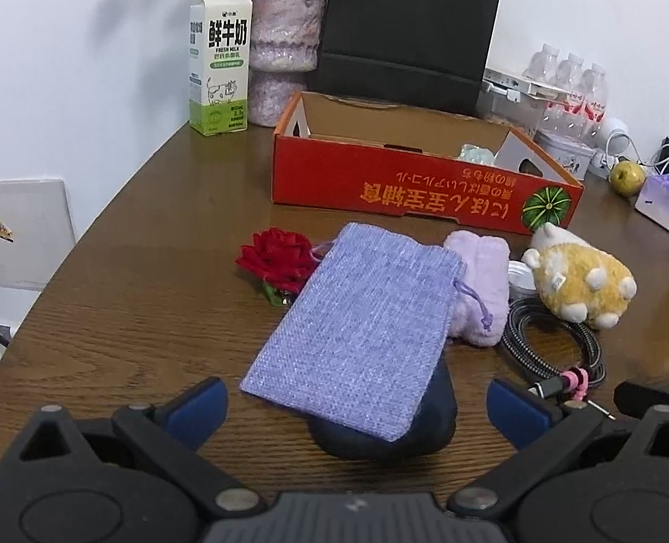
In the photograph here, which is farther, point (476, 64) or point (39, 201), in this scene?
point (39, 201)

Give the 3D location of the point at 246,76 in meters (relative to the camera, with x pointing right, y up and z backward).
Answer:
(-0.131, 0.286, -0.540)

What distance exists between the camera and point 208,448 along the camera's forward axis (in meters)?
0.19

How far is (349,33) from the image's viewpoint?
0.54 metres

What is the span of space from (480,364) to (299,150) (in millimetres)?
241

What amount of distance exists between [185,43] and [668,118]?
1058mm

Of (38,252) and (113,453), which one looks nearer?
(113,453)

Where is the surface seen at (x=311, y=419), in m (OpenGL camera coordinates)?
(-0.012, -0.072, -0.190)

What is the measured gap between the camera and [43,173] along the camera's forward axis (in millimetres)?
736

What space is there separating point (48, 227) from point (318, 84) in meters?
0.73

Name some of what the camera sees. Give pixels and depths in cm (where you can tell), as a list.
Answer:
- pear (626,177): 59.4 cm
- milk carton (219,59): 50.0 cm
- lilac woven pouch (361,327): 21.9 cm
- red cardboard box (415,190): 38.5 cm
- coiled braided cable (552,343)
- folded purple towel (481,283): 26.1 cm

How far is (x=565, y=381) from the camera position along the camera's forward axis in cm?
21.2

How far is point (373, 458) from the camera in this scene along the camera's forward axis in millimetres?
179

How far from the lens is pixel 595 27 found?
580mm

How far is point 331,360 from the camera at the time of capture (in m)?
0.21

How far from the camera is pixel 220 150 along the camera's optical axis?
20.19 inches

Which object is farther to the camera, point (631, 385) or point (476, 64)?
point (476, 64)

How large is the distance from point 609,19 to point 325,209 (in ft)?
2.42
